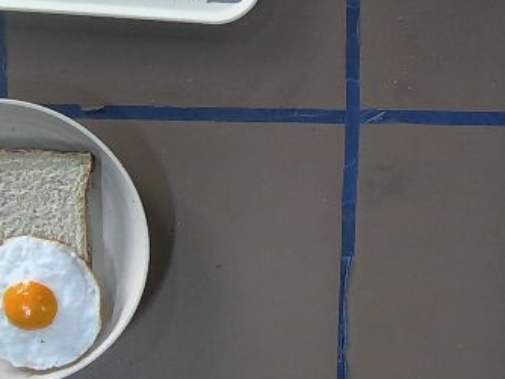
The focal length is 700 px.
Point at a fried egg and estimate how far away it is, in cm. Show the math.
Location: (30, 302)
Edge pixels: (31, 237), (31, 367)
Apparent size = 367 - 237 = 130 px
Physical size ~ 9.2 cm
Depth = focal length * physical size / apparent size = 700 * 9.2 / 130 = 49.5 cm
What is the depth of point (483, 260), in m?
0.518
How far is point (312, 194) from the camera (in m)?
0.507
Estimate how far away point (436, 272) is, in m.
0.517
